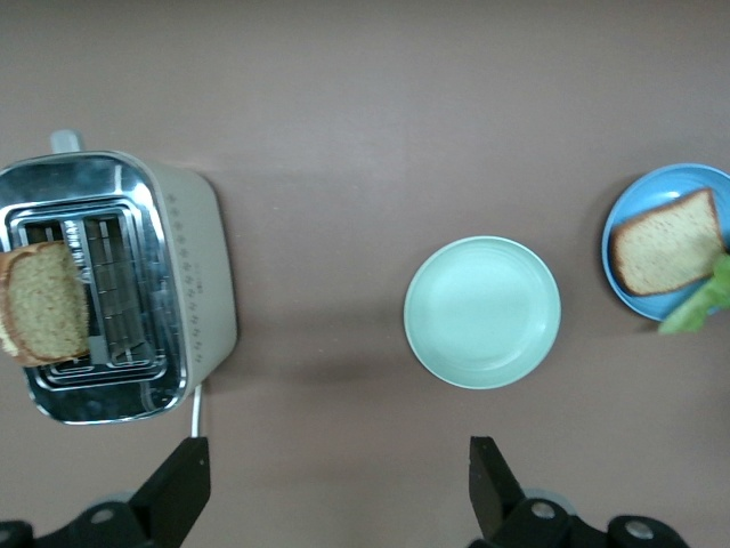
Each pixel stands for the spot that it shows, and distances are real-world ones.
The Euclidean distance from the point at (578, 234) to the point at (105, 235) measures 54.6 centimetres.
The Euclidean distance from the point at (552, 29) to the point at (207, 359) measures 56.2 centimetres.
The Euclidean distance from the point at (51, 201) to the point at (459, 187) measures 43.4 centimetres.
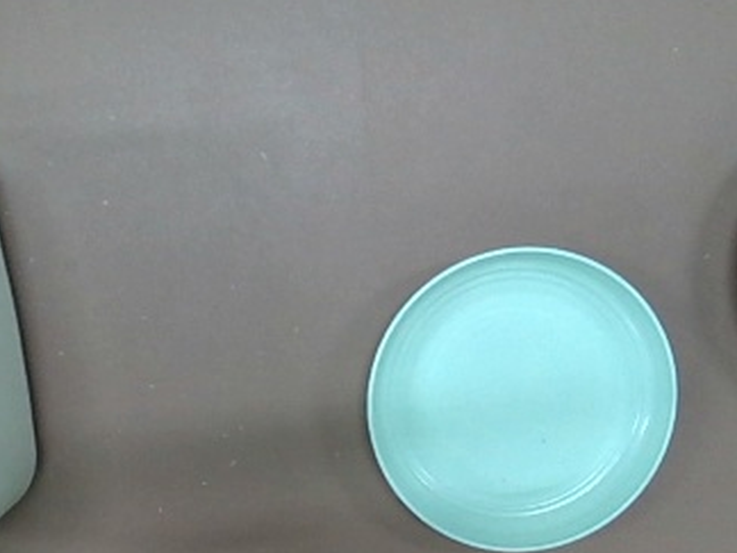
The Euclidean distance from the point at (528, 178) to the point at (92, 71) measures 28.5 centimetres.
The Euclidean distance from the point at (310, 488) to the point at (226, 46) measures 29.0 centimetres.
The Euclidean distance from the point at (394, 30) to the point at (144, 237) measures 20.4 centimetres.
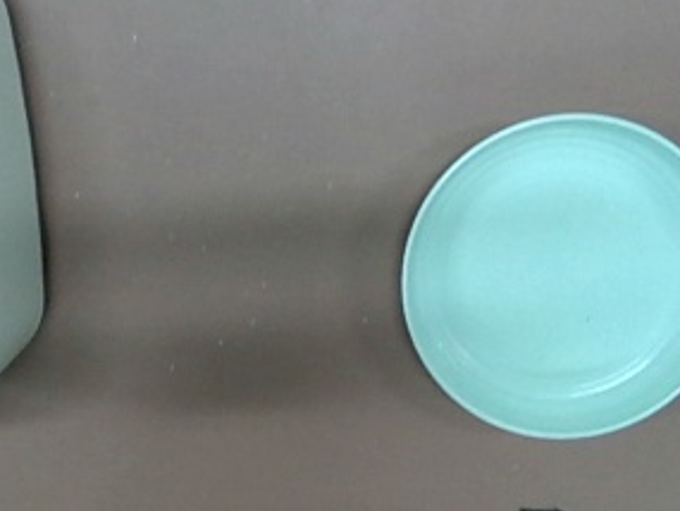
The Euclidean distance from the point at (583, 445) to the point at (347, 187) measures 22.7 centimetres.
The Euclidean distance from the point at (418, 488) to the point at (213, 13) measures 32.8 centimetres.
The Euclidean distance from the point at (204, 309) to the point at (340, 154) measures 12.9 centimetres.
